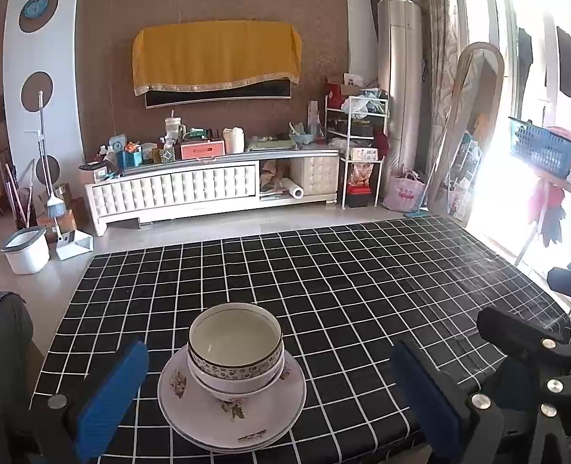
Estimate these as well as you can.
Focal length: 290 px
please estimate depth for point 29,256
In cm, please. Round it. 115 cm
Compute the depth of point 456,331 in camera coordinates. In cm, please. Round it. 44 cm
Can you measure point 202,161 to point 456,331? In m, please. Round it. 1.60 m
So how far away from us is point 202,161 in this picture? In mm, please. 1670 mm
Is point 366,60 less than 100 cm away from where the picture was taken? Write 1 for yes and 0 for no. 0
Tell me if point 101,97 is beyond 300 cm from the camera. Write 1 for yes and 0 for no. 0
